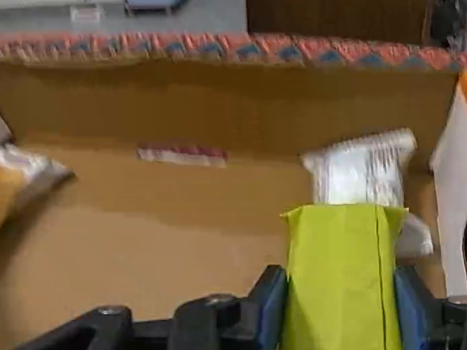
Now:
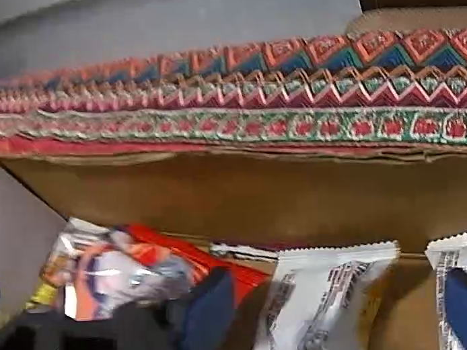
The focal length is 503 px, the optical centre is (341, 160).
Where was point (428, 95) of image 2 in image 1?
hidden
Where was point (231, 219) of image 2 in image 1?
[169, 120]
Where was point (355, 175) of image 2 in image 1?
[273, 80]
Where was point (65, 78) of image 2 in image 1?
[1, 42]
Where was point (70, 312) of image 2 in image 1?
[37, 159]
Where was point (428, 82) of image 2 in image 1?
hidden
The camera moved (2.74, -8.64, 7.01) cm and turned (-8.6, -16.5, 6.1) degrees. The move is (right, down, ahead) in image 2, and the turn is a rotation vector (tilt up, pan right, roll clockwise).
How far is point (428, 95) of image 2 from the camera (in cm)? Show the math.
Match in image 1: hidden, so can't triangulate
Depth ≈ 29.3 cm
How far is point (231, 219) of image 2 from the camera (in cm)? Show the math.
Match in image 1: (169, 120)
Lens distortion: too large to triangulate
Depth ≈ 22.1 cm
